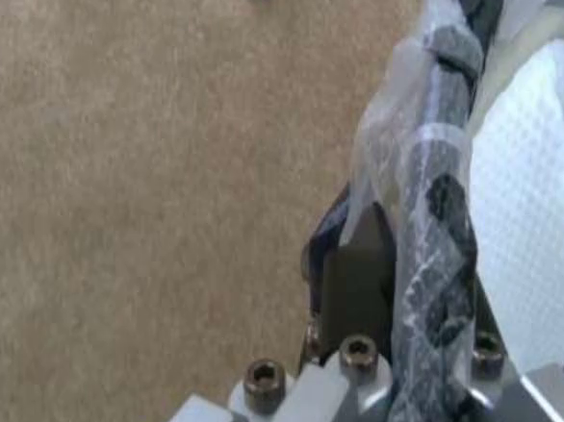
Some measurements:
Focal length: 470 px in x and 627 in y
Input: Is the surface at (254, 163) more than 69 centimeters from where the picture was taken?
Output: no
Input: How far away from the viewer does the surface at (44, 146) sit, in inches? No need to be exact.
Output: 18 inches
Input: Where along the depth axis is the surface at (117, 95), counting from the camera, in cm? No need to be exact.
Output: 49 centimeters
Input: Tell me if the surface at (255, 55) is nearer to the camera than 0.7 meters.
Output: yes
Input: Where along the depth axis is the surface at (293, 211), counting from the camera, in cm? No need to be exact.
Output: 46 centimeters
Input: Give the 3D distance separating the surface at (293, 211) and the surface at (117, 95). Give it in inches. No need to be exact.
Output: 7 inches
